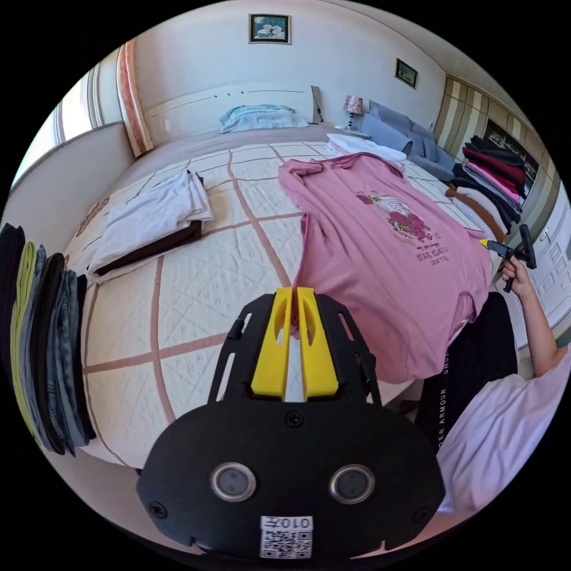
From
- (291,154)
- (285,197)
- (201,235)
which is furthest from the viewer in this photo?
(291,154)

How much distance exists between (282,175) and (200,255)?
29.6 centimetres

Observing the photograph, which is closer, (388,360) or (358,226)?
(388,360)

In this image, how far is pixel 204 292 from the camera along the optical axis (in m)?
0.211

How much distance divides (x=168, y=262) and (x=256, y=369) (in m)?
0.269

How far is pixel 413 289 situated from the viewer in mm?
223

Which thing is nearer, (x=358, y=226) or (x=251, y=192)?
(x=358, y=226)

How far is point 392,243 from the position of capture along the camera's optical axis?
26.9cm

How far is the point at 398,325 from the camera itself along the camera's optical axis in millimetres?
196

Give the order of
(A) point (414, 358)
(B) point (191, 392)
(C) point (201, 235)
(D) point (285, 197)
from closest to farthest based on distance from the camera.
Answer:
(B) point (191, 392) → (A) point (414, 358) → (C) point (201, 235) → (D) point (285, 197)

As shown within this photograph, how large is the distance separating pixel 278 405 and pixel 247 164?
639mm

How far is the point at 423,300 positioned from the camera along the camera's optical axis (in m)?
0.215

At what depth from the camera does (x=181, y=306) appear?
0.199 metres

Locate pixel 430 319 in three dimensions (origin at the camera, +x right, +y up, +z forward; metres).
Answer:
(0.222, -0.044, 0.199)

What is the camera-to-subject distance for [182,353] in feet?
0.551

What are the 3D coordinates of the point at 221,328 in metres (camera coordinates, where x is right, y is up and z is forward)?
(-0.078, -0.044, 0.186)

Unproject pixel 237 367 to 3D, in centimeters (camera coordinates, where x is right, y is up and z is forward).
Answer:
(-2.2, -3.4, 6.8)

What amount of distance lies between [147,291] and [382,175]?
0.692 metres

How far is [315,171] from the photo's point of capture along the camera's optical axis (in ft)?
1.329

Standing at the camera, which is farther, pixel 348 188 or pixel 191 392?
pixel 348 188

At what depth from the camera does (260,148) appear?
588mm

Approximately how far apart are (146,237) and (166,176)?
510mm

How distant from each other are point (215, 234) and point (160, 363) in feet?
0.731
